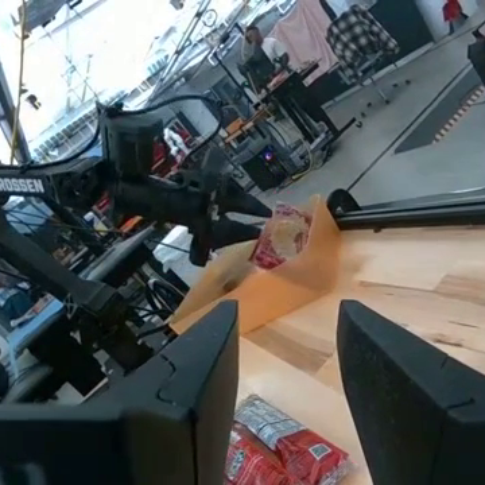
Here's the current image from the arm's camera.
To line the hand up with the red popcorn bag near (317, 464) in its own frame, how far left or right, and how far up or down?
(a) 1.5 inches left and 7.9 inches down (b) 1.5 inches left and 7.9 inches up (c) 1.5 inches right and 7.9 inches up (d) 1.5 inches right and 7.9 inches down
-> (d) 1.5 inches right and 7.9 inches down
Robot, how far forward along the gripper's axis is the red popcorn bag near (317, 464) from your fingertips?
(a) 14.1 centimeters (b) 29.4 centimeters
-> (a) 14.1 centimeters
